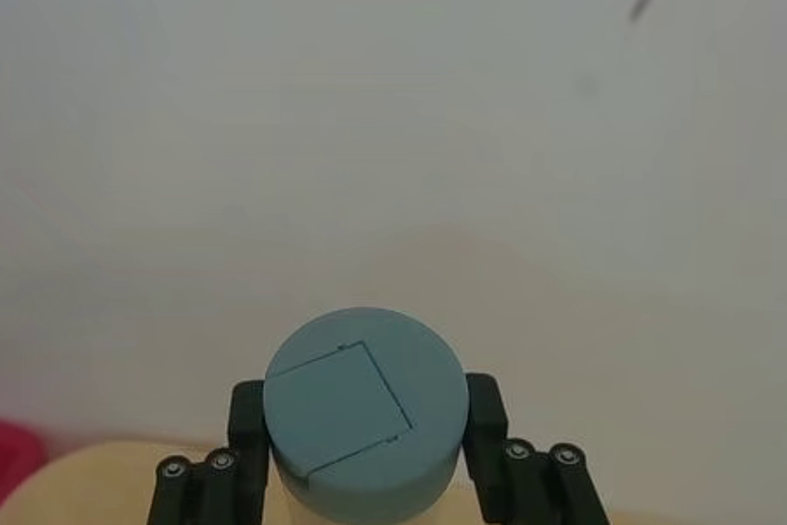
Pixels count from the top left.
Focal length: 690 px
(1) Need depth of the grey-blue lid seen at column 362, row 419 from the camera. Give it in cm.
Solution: 15.9cm
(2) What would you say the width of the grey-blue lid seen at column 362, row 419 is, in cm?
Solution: 4.7cm
